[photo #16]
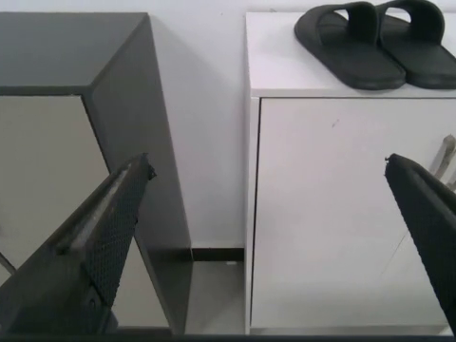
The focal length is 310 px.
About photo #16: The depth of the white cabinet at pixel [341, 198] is 33.7 cm.
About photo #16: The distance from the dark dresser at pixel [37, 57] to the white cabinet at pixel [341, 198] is 34.4 cm.
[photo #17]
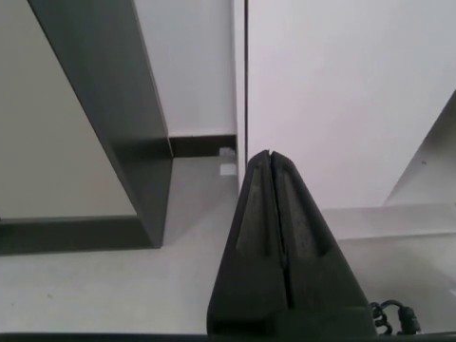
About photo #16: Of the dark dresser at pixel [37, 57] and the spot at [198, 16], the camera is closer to the dark dresser at pixel [37, 57].
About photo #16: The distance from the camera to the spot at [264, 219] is 36.5 cm.
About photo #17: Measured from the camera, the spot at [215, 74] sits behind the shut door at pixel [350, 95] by 21.9 cm.
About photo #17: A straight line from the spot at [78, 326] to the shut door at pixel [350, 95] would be 51.2 cm long.
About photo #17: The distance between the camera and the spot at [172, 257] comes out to 54.2 cm.
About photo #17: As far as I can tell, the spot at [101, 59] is 34.2 cm from the camera.
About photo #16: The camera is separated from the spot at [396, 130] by 28.2 cm.
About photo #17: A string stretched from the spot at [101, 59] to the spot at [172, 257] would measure 33.8 cm.
